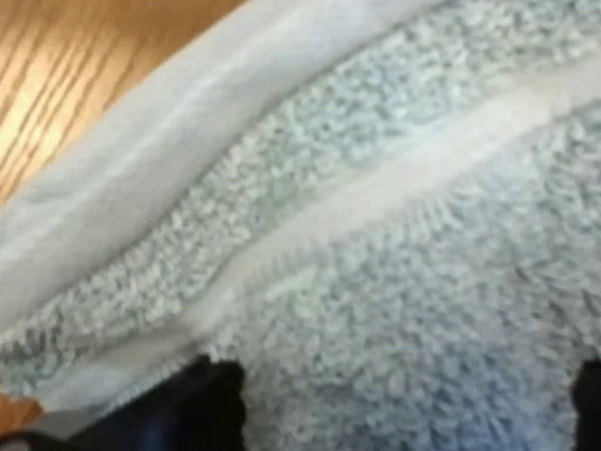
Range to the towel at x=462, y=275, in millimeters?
120mm

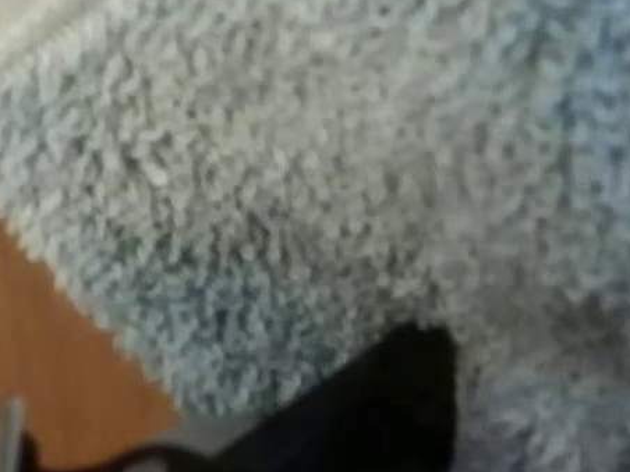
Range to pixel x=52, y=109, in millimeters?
120mm

